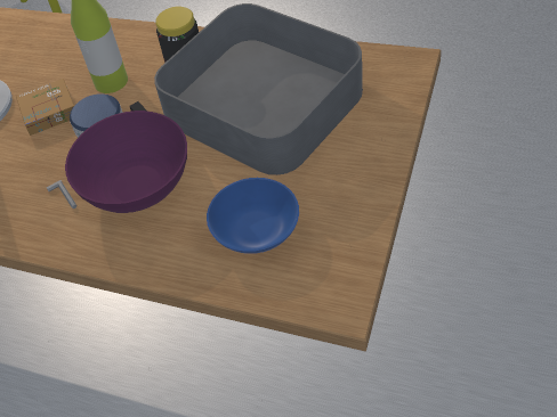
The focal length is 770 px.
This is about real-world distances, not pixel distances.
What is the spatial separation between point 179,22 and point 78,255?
416mm

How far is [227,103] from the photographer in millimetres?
1241

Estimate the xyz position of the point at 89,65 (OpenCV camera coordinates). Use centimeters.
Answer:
(-31.2, -23.8, 124.9)

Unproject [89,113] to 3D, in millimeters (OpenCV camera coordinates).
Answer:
(-303, -153, 1214)

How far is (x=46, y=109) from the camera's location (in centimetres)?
124.2

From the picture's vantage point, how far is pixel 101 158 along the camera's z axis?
3.815 ft

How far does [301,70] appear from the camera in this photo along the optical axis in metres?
1.272

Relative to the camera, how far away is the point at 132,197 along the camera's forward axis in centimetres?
113.5

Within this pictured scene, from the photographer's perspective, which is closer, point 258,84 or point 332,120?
point 332,120

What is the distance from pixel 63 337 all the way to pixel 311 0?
4.348 ft

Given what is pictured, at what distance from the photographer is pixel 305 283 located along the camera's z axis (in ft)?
3.345

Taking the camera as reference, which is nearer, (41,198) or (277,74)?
(41,198)

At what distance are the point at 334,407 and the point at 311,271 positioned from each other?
664 mm

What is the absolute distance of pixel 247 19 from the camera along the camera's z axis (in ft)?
4.258

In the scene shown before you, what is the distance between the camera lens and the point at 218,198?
1.085 m

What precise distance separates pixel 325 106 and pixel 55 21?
61.9 centimetres

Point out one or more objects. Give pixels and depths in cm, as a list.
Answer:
- bin (261, 87): 125.6 cm
- box (46, 106): 124.8 cm
- bowl (127, 161): 117.8 cm
- bottle (94, 33): 119.2 cm
